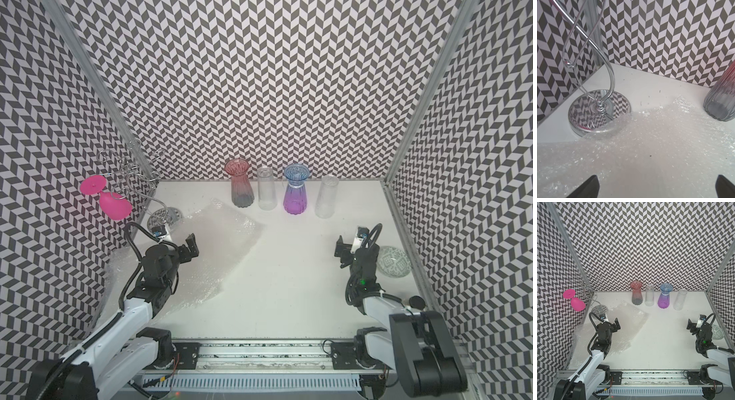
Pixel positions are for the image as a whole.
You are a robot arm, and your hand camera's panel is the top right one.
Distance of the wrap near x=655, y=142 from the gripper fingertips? 18.1 cm from the fingertips.
